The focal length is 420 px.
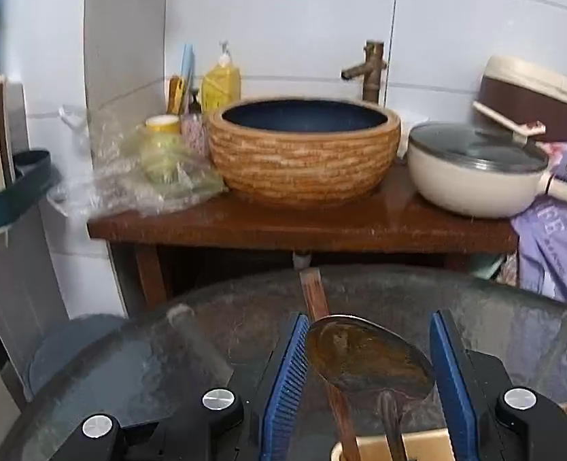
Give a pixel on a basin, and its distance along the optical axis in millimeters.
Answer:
(305,151), 660 millimeters

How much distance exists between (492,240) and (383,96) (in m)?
0.522

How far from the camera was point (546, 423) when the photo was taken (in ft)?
0.201

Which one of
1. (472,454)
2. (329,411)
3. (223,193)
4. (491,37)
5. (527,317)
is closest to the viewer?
(472,454)

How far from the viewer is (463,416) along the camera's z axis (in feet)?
0.239

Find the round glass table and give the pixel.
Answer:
(135, 368)

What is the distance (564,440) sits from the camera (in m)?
0.056

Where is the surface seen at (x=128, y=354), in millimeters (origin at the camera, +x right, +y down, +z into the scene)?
(-180, 138, 436)

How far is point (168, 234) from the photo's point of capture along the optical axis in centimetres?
71.8

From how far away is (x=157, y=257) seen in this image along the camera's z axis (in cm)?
76.6

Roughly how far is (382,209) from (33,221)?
0.721m

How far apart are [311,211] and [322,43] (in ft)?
1.613

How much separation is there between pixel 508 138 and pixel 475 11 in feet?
1.356

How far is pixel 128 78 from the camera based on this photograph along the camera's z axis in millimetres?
834

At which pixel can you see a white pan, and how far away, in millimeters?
(478, 175), 636 millimeters

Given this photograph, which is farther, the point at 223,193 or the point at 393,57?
the point at 393,57

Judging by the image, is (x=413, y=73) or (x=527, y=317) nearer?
(x=527, y=317)

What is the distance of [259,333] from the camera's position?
47.2 centimetres

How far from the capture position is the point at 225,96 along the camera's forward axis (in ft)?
3.215

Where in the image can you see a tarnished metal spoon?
(373, 358)

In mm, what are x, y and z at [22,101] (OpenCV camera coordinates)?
(-532, -238, 684)
